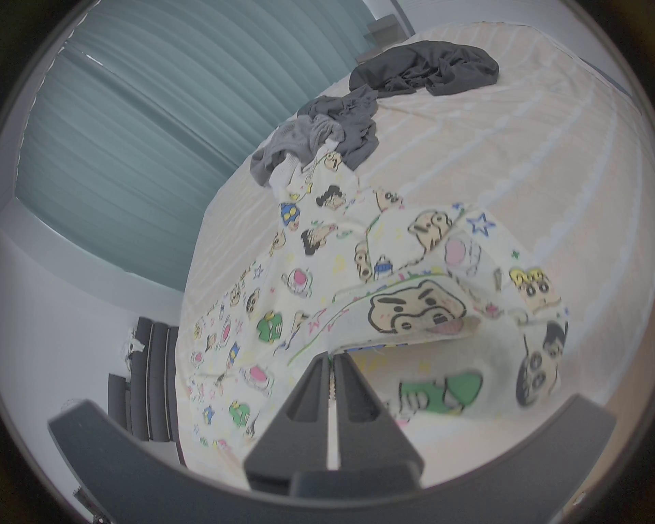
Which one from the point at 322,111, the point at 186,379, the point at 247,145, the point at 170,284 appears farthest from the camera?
the point at 170,284

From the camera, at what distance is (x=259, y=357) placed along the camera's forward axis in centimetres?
22.7

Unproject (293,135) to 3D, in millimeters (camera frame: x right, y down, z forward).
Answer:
(-66, -249, 299)

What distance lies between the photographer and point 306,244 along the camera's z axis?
0.255 metres

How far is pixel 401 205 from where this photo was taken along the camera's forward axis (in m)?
0.183

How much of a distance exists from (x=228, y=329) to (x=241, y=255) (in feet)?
0.579

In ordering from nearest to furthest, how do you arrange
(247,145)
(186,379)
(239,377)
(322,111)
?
(239,377), (322,111), (186,379), (247,145)

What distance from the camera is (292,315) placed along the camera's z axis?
22.9cm

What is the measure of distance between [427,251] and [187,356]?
0.633 meters

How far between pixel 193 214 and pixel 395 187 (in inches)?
67.58

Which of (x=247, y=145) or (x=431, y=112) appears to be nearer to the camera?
(x=431, y=112)

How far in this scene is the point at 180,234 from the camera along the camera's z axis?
1377 millimetres

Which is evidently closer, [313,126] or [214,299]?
[313,126]

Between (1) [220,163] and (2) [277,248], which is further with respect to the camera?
(1) [220,163]

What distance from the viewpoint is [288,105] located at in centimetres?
101.2

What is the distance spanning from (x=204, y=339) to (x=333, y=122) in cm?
54.8

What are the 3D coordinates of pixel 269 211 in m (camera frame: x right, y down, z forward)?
(-0.139, -0.122, 0.407)

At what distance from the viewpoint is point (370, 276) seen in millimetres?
181

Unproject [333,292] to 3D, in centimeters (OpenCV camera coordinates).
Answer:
(0.8, 3.6, 20.1)

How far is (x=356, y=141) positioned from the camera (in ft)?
0.876

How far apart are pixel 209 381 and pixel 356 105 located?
639 mm

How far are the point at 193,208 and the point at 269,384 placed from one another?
1.659 m

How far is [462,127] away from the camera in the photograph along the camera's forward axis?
0.597 feet
